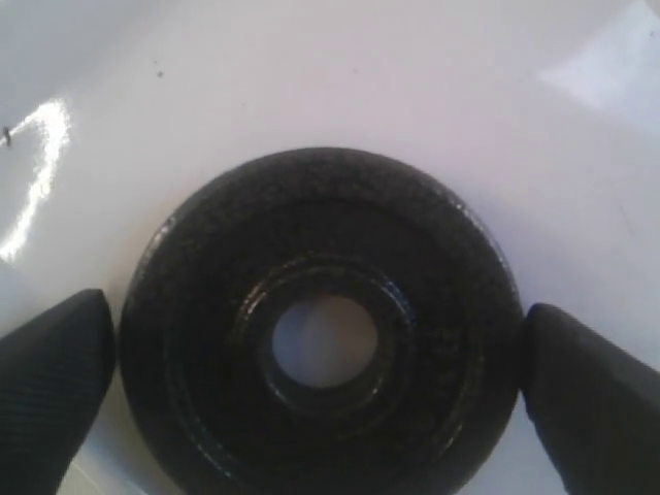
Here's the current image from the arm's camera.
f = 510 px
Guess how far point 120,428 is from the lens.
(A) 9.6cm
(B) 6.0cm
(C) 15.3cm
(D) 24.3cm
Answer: A
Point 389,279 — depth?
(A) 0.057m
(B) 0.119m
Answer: B
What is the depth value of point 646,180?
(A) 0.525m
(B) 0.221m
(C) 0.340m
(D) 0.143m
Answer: D
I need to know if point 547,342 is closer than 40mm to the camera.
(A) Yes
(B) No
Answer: B
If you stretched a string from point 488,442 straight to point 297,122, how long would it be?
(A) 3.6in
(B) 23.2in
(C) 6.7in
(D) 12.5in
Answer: A
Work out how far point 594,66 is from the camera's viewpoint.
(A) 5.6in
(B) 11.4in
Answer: A
